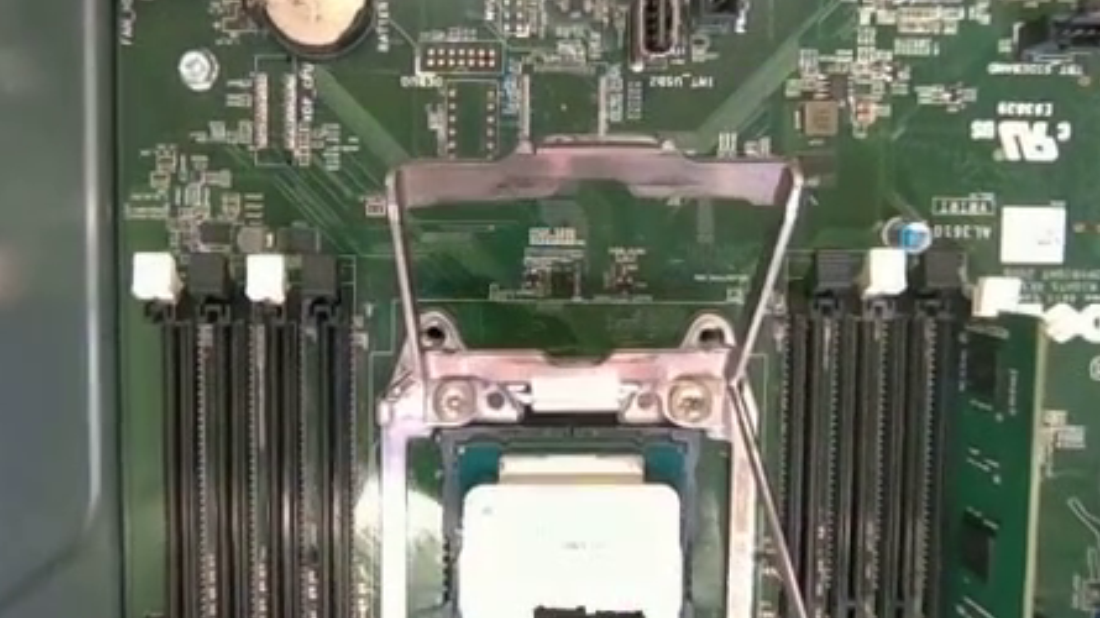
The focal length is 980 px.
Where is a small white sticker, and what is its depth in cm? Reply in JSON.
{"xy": [1034, 233], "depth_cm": 20.1}
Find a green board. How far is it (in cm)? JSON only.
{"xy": [967, 65], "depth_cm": 19.9}
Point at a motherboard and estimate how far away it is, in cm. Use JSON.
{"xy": [401, 129], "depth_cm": 19.6}
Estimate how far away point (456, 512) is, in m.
0.197
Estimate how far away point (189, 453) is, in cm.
19.6
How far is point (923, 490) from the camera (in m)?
0.201
